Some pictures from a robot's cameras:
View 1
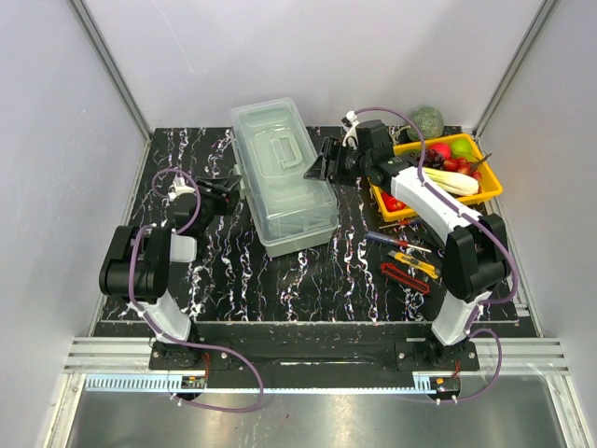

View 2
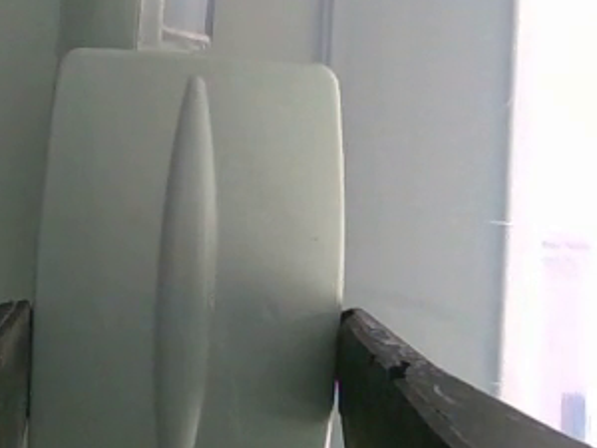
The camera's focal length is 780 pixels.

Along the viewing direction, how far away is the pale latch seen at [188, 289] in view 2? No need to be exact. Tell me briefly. About 0.14 meters.
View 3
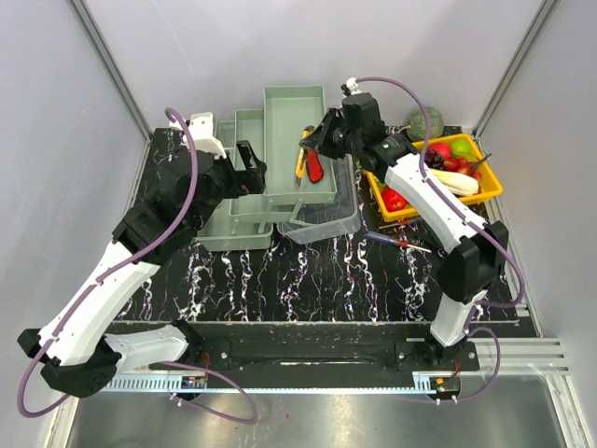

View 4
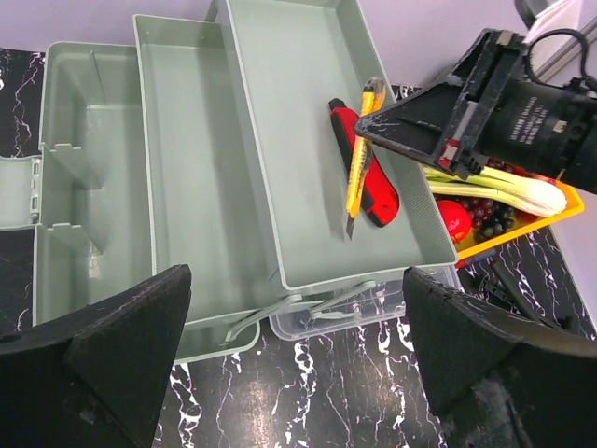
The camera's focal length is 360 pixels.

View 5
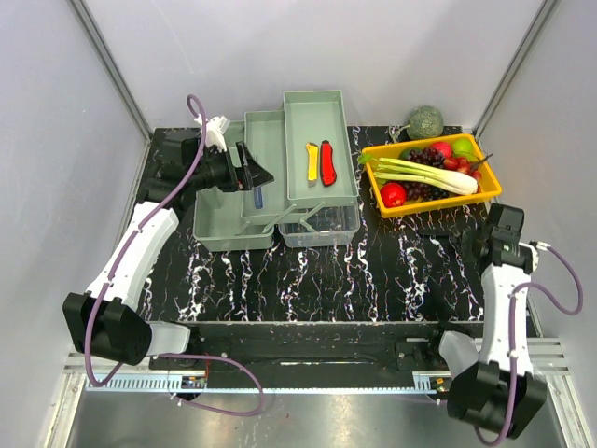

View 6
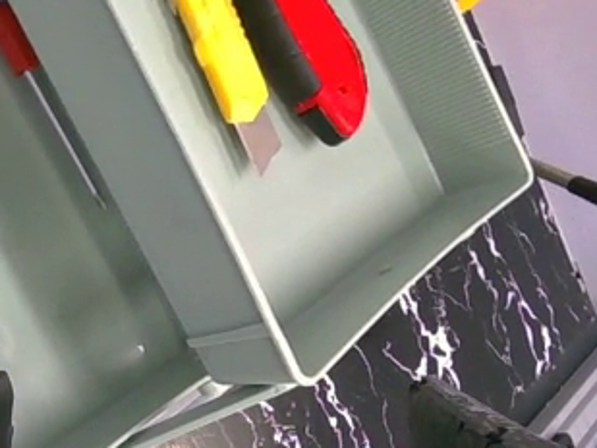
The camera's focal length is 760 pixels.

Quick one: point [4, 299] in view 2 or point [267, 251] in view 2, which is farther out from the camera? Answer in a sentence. It would be point [4, 299] in view 2.
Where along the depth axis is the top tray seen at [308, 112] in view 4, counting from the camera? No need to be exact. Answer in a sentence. That's 0.39 meters.
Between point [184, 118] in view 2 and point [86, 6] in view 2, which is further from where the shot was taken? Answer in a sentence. Point [86, 6] in view 2 is deeper.
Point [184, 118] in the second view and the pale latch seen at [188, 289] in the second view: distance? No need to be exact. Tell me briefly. Close to 0.03 meters.
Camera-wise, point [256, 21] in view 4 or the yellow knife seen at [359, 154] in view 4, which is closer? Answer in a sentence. Pretty sure it's the yellow knife seen at [359, 154] in view 4.
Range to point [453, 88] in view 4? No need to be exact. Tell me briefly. Roughly 0.27 meters from the viewpoint.
